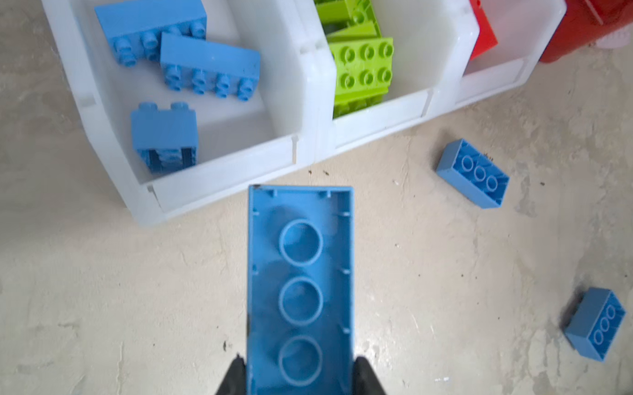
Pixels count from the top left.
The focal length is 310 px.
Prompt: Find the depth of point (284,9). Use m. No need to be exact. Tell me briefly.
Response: Point (284,9) appears at a camera distance of 0.17m.

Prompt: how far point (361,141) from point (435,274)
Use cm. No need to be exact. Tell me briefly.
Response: A straight line from point (361,141) to point (435,274) would be 14cm long.

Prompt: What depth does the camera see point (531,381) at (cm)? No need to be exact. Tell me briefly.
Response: Relative to the camera, point (531,381) sits at a depth of 32cm.

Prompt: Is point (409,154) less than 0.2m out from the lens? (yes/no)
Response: No

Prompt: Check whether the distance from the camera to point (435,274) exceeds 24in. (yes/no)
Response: No

